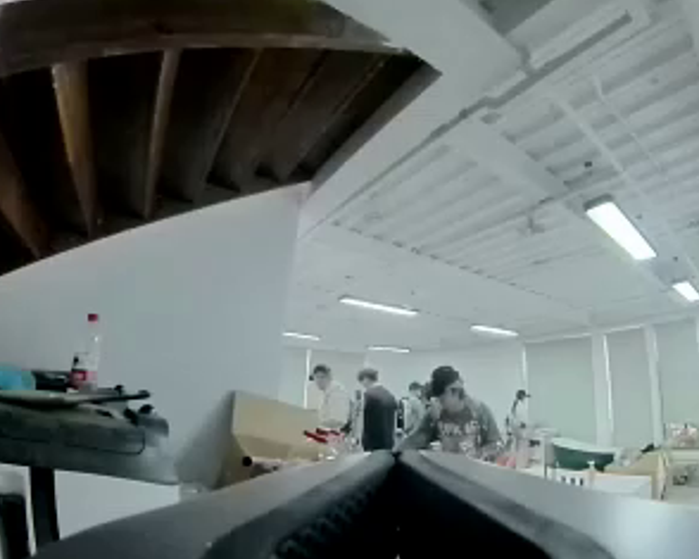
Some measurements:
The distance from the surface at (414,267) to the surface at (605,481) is ten feet.
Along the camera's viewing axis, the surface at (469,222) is ten feet out.
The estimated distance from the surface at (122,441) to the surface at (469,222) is nine feet.
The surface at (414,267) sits thirteen feet from the camera.
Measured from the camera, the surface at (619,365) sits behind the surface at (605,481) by five feet.
